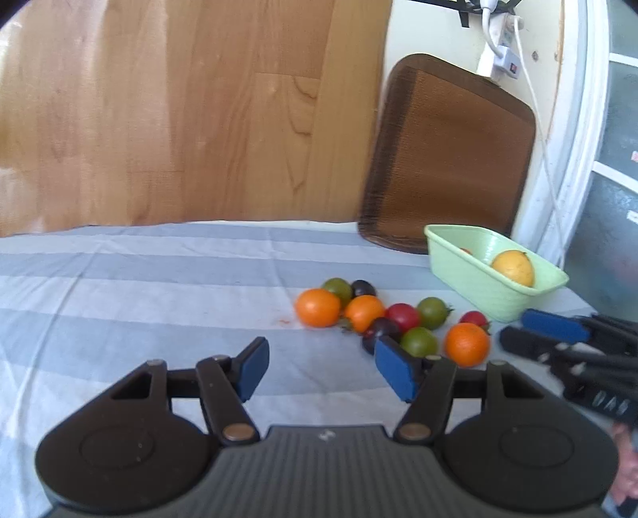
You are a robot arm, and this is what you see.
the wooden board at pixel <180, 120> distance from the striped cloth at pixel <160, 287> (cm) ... 24.3
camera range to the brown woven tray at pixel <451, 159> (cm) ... 45.0
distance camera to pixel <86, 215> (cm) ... 34.3
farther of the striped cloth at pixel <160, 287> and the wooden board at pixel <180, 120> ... wooden board
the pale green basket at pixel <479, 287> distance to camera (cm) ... 29.4
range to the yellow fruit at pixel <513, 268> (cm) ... 31.0
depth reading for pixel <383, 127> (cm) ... 39.5
